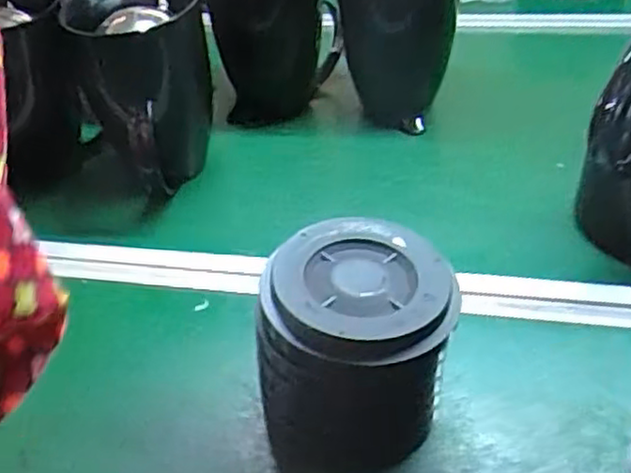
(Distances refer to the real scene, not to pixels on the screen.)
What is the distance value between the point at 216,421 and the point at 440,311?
19.5 cm

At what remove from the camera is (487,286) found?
23.00 inches

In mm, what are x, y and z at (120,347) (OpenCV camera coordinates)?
(-155, 89, 551)

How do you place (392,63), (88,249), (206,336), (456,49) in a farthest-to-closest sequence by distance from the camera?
1. (456,49)
2. (392,63)
3. (88,249)
4. (206,336)

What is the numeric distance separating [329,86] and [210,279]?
1.186 feet

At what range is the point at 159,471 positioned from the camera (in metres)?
0.467

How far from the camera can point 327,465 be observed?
0.469 meters

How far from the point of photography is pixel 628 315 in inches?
21.61

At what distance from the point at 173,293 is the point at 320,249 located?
0.202 m

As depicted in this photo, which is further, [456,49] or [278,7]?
[456,49]

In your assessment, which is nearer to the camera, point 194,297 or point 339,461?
point 339,461

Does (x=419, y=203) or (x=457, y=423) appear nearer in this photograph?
(x=457, y=423)

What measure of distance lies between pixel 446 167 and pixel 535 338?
24.2 cm

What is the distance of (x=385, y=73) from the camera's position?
829 millimetres

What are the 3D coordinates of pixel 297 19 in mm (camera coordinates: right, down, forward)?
(-23, -267, 850)

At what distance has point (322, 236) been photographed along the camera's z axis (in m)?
0.460

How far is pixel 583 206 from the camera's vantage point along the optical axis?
673 millimetres

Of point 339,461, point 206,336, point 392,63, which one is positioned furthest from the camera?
point 392,63

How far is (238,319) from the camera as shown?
1.863 ft

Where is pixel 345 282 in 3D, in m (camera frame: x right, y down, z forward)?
(0.018, 0.028, 0.432)

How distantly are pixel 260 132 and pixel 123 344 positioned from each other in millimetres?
344

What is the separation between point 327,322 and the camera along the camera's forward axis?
1.316ft

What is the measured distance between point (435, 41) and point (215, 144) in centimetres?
26.9
